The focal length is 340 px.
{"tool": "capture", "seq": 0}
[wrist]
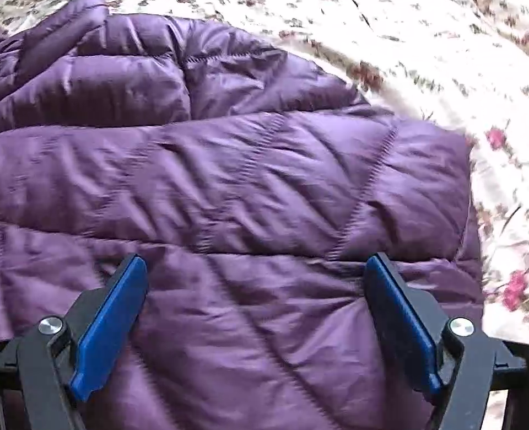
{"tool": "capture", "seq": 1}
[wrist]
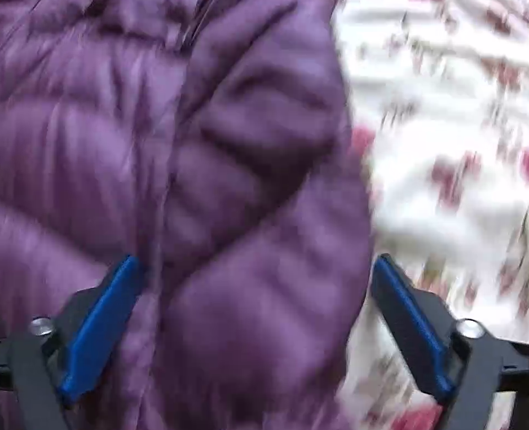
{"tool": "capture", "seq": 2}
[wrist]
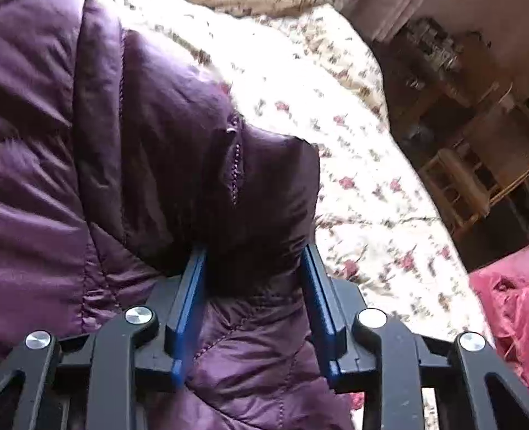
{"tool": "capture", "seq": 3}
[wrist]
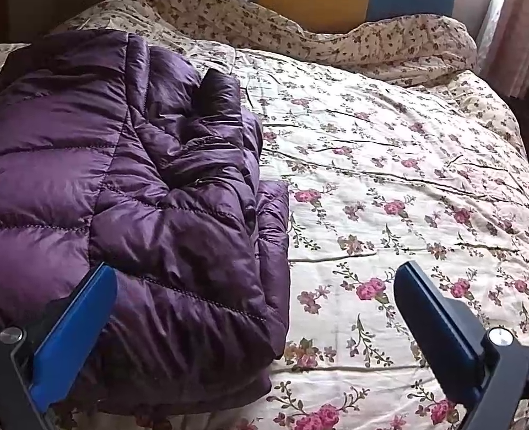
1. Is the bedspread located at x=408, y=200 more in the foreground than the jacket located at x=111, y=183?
no
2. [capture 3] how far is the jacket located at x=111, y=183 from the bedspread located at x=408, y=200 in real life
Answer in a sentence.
From the bedspread located at x=408, y=200 to the jacket located at x=111, y=183 it is 32.6cm.
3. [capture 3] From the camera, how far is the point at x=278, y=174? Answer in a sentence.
Looking through the camera, the point at x=278, y=174 is about 36.1cm away.
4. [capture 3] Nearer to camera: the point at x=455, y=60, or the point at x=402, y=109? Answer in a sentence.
Between the point at x=402, y=109 and the point at x=455, y=60, the nearer to the camera turns out to be the point at x=402, y=109.
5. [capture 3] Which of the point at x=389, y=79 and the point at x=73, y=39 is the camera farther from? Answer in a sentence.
Seen from the camera, of the point at x=389, y=79 and the point at x=73, y=39 the further one is the point at x=389, y=79.
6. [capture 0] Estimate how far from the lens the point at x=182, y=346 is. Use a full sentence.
The distance between the camera and the point at x=182, y=346 comes out to 10.6cm.
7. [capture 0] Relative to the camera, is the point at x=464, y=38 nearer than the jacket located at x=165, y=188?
no
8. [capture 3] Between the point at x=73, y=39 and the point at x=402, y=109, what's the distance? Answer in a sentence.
The distance separating the point at x=73, y=39 and the point at x=402, y=109 is roughly 52.1cm.
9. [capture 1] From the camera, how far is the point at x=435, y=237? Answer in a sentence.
Seen from the camera, the point at x=435, y=237 lies at a depth of 11.9cm.
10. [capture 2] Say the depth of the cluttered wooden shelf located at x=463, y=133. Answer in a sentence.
The camera is separated from the cluttered wooden shelf located at x=463, y=133 by 133.1cm.
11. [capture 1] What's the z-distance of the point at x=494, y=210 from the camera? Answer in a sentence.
Along the camera's viewing axis, the point at x=494, y=210 is 11.7cm out.
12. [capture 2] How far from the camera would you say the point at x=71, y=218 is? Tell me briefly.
The depth at the point at x=71, y=218 is 10.2cm.
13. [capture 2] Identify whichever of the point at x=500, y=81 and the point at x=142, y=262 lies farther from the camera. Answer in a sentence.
Of the two, the point at x=500, y=81 and the point at x=142, y=262, the farther is the point at x=500, y=81.
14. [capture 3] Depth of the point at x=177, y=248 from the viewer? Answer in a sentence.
The point at x=177, y=248 has a depth from the camera of 14.8cm.
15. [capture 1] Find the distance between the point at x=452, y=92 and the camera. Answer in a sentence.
The z-distance from the camera to the point at x=452, y=92 is 13.9cm.
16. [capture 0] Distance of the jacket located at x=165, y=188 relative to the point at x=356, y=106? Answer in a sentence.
The vector from the point at x=356, y=106 to the jacket located at x=165, y=188 has a length of 10.9cm.
